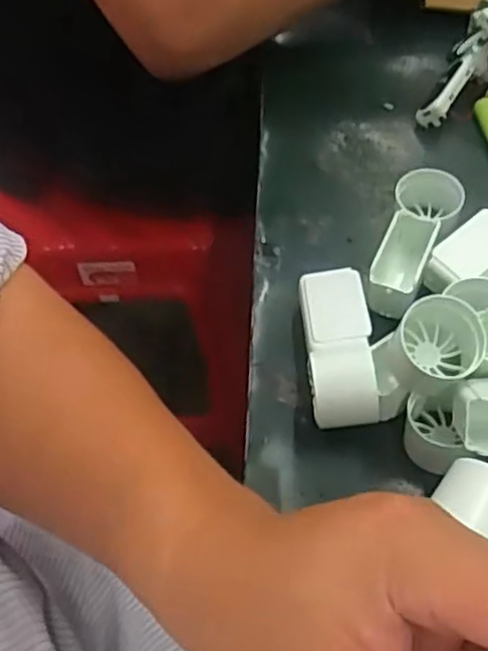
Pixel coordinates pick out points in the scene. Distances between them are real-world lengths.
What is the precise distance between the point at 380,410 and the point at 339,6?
1.143ft

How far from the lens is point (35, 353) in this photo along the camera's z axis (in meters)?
0.32

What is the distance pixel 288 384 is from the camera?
383mm

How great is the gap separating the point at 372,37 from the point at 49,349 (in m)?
0.38

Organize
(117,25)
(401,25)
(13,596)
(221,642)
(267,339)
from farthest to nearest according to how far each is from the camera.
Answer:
(401,25) > (117,25) > (267,339) > (13,596) > (221,642)

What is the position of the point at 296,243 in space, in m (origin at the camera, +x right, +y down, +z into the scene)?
(0.033, -0.049, 0.442)

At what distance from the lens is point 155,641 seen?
17.47 inches

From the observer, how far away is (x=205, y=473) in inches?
10.51

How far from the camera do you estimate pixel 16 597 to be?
319mm

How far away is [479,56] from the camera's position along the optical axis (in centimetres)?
47.9

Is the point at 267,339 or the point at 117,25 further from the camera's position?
the point at 117,25

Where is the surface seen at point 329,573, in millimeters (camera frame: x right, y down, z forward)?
(23, 66, 186)

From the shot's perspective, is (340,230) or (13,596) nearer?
(13,596)

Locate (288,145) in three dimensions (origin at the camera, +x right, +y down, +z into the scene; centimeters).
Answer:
(3.3, -12.5, 50.8)

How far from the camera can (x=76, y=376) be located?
31.3cm

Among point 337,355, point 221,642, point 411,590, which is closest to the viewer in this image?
point 411,590

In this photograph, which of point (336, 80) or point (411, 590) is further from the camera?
point (336, 80)

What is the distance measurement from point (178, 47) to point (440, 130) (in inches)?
7.29

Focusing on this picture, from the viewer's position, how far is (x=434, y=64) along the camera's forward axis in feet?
1.75

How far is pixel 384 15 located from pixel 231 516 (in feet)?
1.47

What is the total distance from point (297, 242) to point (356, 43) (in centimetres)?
21.1

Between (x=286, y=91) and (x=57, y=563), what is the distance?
0.38m

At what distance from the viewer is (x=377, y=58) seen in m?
0.56
